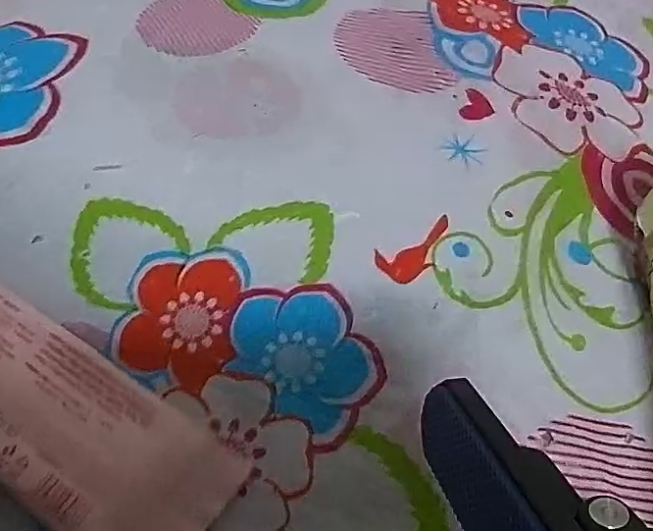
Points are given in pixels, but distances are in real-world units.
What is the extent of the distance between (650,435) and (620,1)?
0.264 m

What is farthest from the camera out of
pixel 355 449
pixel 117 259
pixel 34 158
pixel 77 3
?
pixel 77 3

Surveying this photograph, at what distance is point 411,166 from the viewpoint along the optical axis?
0.644ft

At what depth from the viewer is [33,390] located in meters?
0.125

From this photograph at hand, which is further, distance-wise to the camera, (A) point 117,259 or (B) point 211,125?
(B) point 211,125

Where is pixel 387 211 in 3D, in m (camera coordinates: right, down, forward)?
(0.019, -0.016, 0.183)

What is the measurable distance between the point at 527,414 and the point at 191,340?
8.9 cm

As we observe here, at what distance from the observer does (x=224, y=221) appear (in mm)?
174

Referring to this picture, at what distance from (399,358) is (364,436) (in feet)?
0.076

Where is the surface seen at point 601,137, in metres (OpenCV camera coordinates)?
(0.111, -0.047, 0.219)

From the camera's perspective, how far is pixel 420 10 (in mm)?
259

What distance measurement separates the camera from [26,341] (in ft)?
0.433

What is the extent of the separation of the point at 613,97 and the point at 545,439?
0.536 feet

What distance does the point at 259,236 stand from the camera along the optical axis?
0.172 m

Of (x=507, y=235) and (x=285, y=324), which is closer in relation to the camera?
(x=285, y=324)

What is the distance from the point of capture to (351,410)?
14.3cm

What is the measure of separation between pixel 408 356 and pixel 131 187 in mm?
97

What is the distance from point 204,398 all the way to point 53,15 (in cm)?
19.9

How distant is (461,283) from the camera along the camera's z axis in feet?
0.557

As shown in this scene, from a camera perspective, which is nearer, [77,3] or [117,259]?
[117,259]

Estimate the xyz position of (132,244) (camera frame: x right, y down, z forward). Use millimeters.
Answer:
(-55, -6, 165)

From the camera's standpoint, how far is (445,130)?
0.210 meters

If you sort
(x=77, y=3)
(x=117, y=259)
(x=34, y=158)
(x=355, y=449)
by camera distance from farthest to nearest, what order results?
(x=77, y=3) > (x=34, y=158) > (x=117, y=259) > (x=355, y=449)
